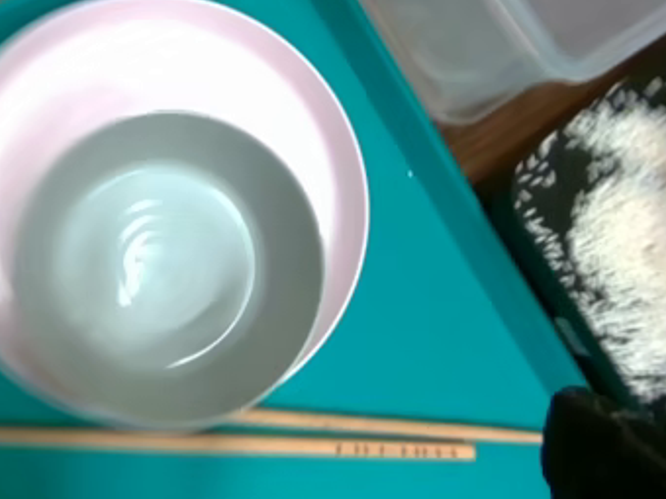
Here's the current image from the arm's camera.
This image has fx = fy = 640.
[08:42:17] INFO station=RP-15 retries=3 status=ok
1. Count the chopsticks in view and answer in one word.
Two
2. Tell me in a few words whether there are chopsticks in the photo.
Yes, there are chopsticks.
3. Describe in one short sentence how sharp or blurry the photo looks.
The photo looks soft and somewhat blurry.
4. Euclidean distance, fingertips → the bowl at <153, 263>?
19.4cm
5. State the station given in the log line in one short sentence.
The station is RP-15.
